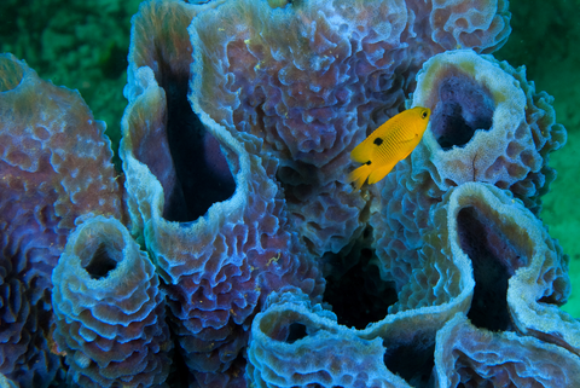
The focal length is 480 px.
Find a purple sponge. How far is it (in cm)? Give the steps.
Position in the image: (110, 310)
Edge pixels: (90, 219), (127, 386)
Apparent size = √((127 − 90)² + (386 − 219)²) = 171 px
Real size ≈ 13.0 cm
Depth = focal length × real size / apparent size = 480 × 13.0 / 171 = 36.5 cm
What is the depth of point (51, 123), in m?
0.424
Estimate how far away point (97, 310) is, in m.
0.350
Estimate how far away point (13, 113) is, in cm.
40.9
